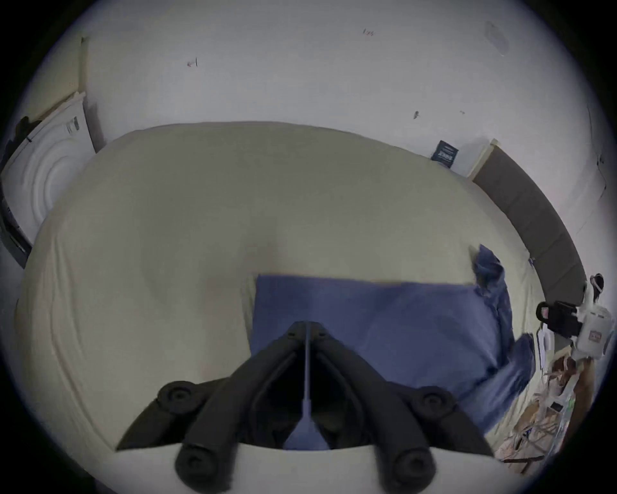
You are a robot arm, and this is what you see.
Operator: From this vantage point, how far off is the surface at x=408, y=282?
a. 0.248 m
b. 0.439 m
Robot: a.
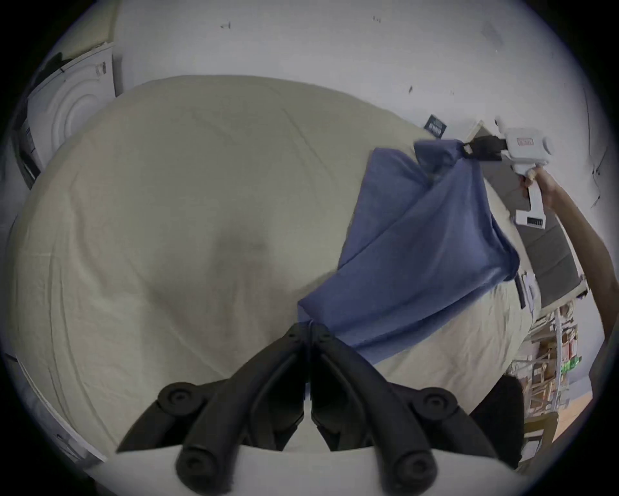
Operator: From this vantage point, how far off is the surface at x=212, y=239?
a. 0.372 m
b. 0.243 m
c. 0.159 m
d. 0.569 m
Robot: c.
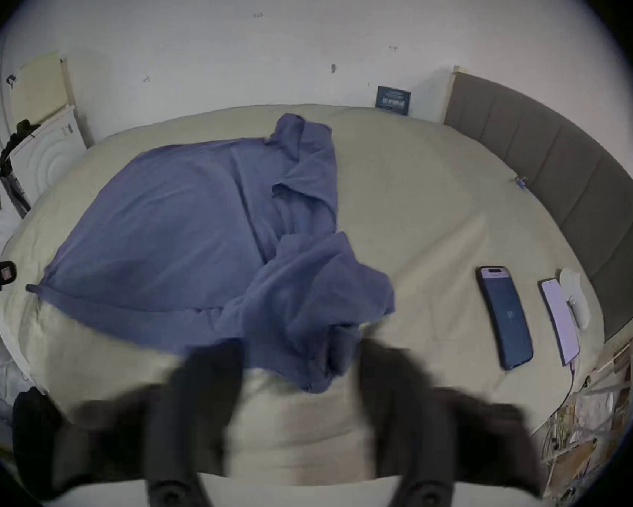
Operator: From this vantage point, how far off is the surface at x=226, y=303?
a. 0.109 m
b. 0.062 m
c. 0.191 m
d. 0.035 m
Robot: c.
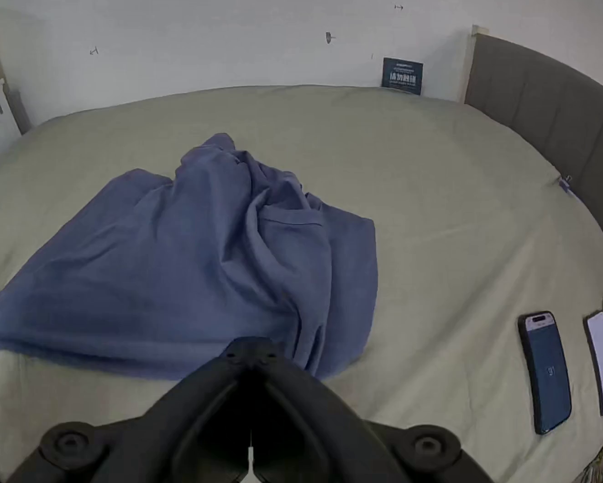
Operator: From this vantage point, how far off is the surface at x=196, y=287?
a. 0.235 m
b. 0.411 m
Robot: a.
